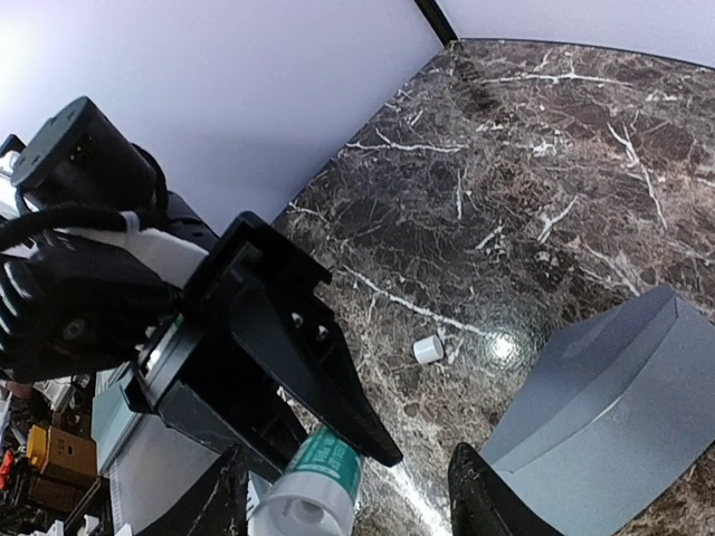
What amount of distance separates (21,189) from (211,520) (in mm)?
156

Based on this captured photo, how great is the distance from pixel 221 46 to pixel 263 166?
247mm

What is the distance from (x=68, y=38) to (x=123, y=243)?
2.118 feet

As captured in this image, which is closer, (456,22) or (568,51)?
(568,51)

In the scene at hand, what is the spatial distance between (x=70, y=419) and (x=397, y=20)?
12.980ft

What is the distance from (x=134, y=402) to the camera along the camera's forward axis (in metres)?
0.142

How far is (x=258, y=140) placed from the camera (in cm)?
68.6

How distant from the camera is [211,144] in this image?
650 mm

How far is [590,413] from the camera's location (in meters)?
0.248

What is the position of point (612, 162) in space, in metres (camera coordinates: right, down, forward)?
(0.296, -0.119, 0.345)

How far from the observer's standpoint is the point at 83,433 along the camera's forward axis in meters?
2.663

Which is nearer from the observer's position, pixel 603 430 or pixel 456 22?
pixel 603 430

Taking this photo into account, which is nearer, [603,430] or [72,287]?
[72,287]

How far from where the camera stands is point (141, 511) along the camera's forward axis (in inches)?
20.18

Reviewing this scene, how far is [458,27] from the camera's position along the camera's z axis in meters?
0.711

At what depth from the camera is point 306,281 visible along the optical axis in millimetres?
169

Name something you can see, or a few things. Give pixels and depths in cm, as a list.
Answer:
- small white cap (428, 350): 35.5 cm
- teal-and-white glue stick (324, 475): 8.8 cm

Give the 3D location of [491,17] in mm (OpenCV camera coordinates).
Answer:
(284, -497, 607)
